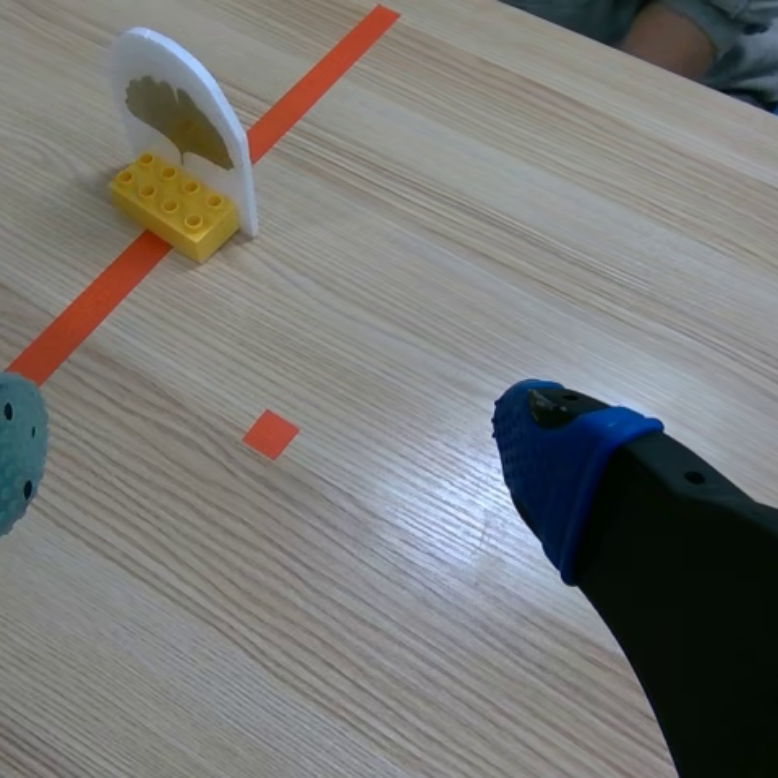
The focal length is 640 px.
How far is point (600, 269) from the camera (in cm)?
36.7
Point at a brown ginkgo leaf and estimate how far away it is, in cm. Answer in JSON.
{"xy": [162, 106], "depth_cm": 30.5}
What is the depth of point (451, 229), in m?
0.371
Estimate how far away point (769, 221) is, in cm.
39.6
